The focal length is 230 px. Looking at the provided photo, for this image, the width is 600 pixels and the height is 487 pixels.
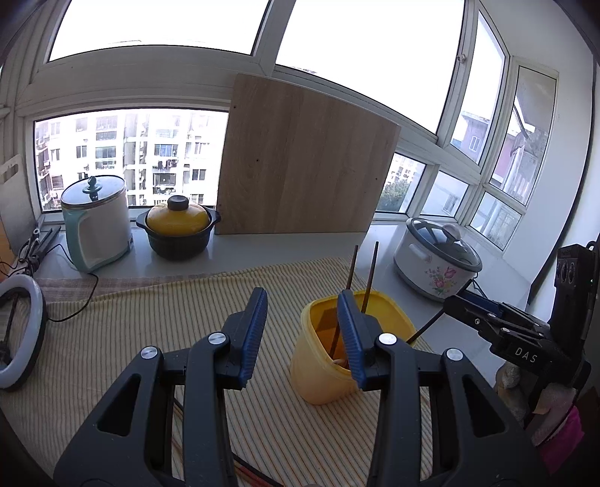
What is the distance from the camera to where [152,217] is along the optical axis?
0.418 metres

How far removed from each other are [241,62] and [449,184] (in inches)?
54.36

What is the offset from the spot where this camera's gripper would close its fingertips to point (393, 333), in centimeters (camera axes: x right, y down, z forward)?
(13.2, 10.1, 15.9)

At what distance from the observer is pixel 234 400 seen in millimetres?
250

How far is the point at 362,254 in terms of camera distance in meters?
0.701

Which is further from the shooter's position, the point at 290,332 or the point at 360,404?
the point at 290,332

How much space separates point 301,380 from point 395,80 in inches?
37.74

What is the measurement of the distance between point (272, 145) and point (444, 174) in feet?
3.626

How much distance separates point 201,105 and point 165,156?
169 millimetres

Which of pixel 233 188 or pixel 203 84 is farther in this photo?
pixel 233 188

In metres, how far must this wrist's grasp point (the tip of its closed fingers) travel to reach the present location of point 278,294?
0.338

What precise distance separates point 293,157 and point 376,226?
516mm

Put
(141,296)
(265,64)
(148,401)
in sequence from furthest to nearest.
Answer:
(265,64), (141,296), (148,401)

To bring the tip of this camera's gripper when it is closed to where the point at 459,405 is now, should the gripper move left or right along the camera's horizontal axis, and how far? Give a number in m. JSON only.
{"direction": "right", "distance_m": 0.047}

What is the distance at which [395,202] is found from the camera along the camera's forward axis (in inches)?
41.44

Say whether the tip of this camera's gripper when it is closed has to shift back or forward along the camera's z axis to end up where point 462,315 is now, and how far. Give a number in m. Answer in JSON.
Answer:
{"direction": "forward", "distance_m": 0.024}

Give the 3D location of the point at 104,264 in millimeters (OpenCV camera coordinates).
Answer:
(-414, 57, 356)

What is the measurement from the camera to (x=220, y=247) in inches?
21.33

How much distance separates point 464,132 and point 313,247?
3.831 feet

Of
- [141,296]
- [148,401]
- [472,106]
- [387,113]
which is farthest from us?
[472,106]

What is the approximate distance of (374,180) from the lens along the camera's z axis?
2.421ft

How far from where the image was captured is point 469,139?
1.055m

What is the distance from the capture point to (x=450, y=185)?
1.259 meters

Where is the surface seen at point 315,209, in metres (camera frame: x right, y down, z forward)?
(0.046, -0.084, 0.691)

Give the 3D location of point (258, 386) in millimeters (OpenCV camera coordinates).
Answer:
(-60, 215, 280)

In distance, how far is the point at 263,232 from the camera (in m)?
0.649

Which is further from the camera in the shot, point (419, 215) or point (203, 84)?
point (419, 215)
